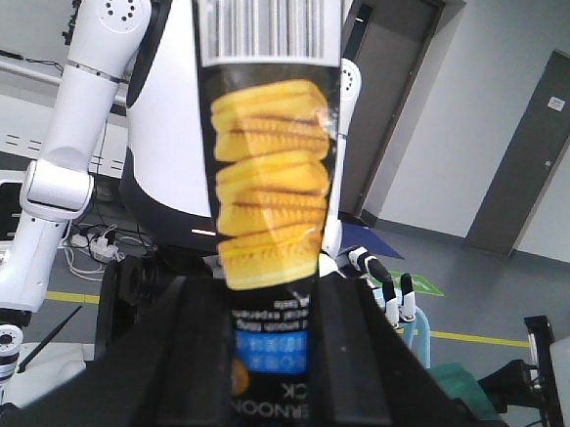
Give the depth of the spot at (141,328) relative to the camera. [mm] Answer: 93 mm.
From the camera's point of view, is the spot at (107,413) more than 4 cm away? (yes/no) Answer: Yes.
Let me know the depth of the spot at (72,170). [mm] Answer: 747 mm.
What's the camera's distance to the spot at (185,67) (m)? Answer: 0.709 m.
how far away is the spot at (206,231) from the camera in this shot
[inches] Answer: 30.7 in.
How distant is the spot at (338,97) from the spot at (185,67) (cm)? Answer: 66.6 cm.
